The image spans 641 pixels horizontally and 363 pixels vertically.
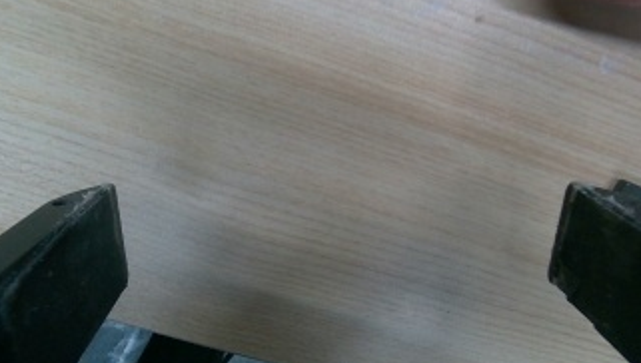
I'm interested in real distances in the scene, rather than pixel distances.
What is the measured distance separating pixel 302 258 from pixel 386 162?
35 millimetres

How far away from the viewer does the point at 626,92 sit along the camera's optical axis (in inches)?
4.29

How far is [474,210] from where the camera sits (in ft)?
0.385

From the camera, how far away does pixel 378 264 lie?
0.122 metres

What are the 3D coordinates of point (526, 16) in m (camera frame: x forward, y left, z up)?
(0.104, -0.049, 0.039)

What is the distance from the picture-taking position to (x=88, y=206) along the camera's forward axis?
75 millimetres

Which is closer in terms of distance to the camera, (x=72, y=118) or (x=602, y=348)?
(x=72, y=118)

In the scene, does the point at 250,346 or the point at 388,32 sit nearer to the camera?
the point at 388,32

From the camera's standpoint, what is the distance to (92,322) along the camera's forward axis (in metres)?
0.077

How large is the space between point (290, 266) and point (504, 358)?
0.071 metres

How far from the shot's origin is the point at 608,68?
0.107 meters

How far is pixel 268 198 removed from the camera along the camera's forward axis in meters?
0.116

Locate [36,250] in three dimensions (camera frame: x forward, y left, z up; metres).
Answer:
(0.062, 0.041, -0.010)

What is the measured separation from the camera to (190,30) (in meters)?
0.104

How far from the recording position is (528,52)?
0.106m

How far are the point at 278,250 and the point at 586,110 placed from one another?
8.7 cm

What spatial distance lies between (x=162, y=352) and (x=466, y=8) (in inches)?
4.97

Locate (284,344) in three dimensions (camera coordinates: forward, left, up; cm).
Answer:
(12.9, 1.1, -4.9)

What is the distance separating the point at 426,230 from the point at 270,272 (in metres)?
0.045

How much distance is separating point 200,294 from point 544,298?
9.9 cm
